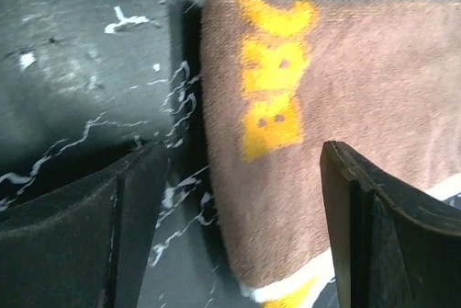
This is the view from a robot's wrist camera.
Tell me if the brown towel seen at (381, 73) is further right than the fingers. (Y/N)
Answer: Y
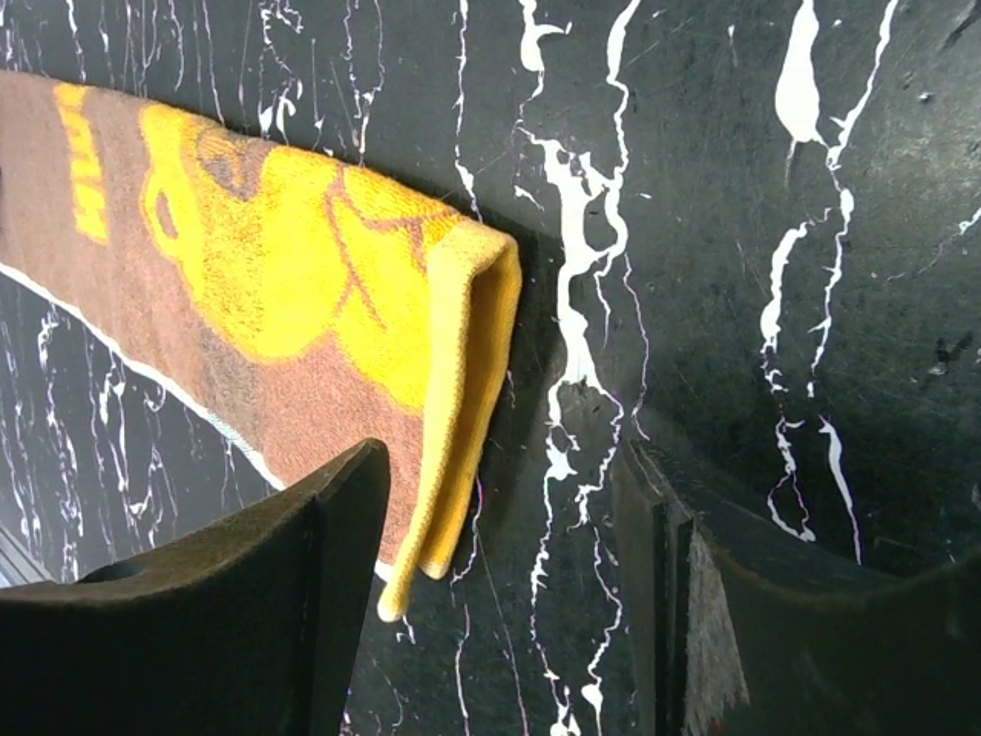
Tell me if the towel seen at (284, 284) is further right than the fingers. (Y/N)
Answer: N
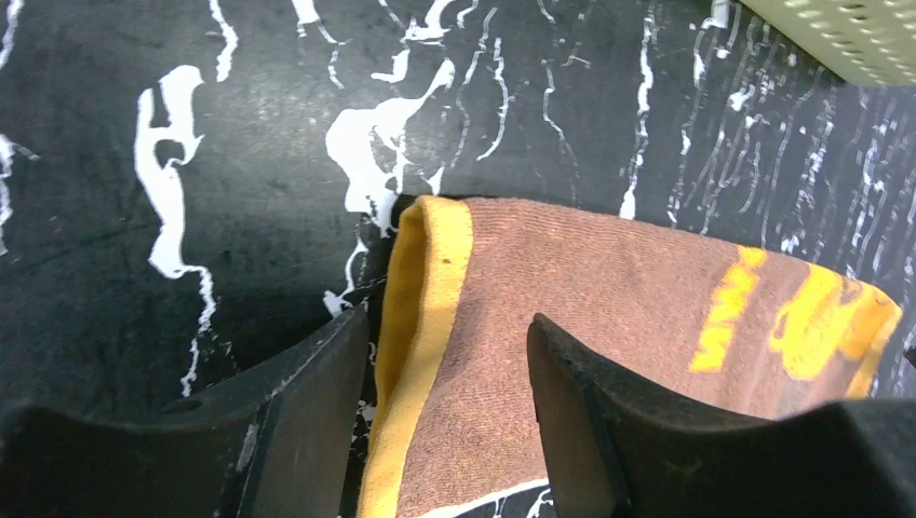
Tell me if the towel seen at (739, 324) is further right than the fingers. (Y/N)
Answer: Y
